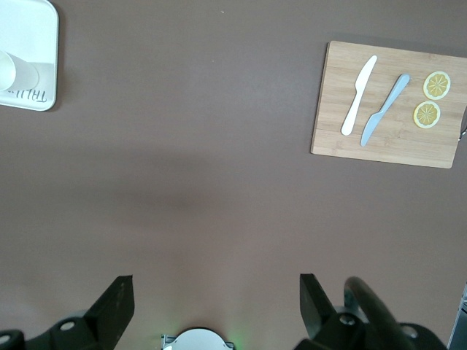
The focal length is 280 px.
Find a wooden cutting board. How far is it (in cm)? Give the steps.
Pixel: (398, 141)
Endpoints: (384, 161), (398, 50)
Apparent size = √((398 − 384)² + (161 − 50)²) = 112 px
True size ≈ 24.1 cm
Distance = focal length × true size / apparent size = 280 × 24.1 / 112 = 60.2 cm
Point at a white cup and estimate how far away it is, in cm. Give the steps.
Pixel: (18, 74)
Endpoints: (19, 58), (19, 90)
Apparent size = 90 − 58 = 32 px
True size ≈ 6.0 cm
Distance = focal length × true size / apparent size = 280 × 6.0 / 32 = 52.5 cm
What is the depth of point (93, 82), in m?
0.599
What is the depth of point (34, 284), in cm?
68.9
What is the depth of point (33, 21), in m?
0.566
